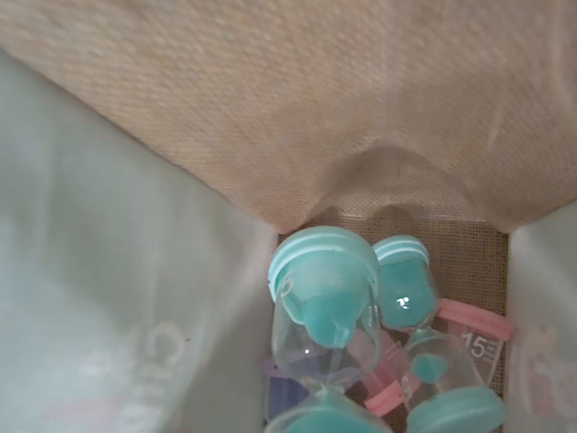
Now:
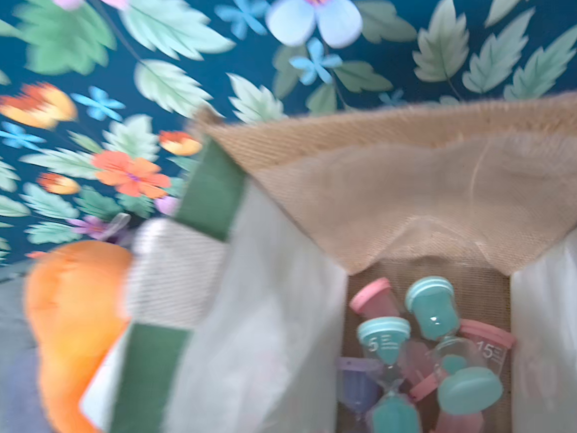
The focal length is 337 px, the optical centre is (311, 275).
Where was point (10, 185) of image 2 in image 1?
out of view
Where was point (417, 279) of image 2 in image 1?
[378, 240]
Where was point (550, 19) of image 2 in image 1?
out of view
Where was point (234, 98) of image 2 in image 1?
out of view
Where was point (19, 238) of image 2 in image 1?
out of view
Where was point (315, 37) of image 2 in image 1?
out of view
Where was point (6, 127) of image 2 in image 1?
out of view
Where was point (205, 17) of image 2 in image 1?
out of view
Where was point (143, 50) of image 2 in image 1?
out of view
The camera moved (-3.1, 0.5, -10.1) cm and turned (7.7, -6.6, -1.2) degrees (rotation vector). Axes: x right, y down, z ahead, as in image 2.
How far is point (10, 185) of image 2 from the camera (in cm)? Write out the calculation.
In image 1: out of view, so can't triangulate
Depth by eye ~ 34.5 cm
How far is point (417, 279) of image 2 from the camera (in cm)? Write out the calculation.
In image 1: (378, 240)
Lens distortion: small
With the camera's turn undone = (378, 240) rotated by (-7.7, 6.6, 1.2) degrees = (419, 287)
Shift in y = 287 - 279 = 8 px, too small to triangulate
Depth by eye ~ 31.6 cm
